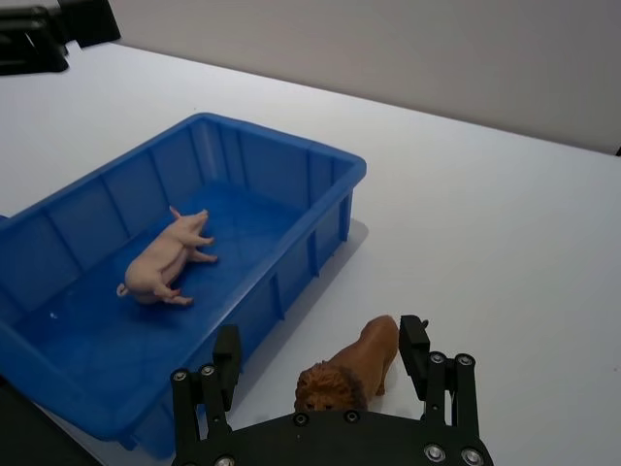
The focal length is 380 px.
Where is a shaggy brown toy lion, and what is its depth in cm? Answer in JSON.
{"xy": [361, 362], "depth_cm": 19.7}
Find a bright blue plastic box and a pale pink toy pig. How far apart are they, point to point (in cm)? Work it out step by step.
Bright blue plastic box: pixel (291, 278), depth ~ 26.7 cm
Pale pink toy pig: pixel (160, 267), depth ~ 27.9 cm
Gap in the image plane ~ 9.6 cm
Depth gap = 27.9 - 26.7 = 1.2 cm
Straight-line distance = sqrt(gap in the image plane**2 + depth gap**2) = sqrt(9.6**2 + 1.2**2) = 9.7 cm
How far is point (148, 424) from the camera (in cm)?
18.2
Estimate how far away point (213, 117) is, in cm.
36.0
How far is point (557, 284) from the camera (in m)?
0.294
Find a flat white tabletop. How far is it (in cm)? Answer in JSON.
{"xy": [505, 243], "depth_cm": 33.0}
